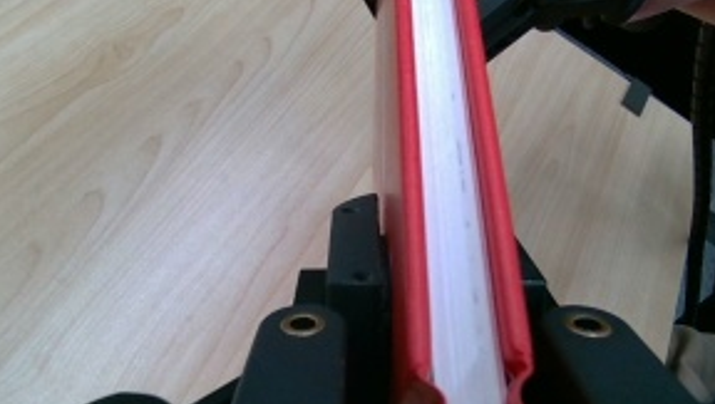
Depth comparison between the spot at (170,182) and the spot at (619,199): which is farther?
the spot at (619,199)
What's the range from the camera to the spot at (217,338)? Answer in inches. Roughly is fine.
11 inches
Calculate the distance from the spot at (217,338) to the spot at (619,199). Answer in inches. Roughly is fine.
13 inches
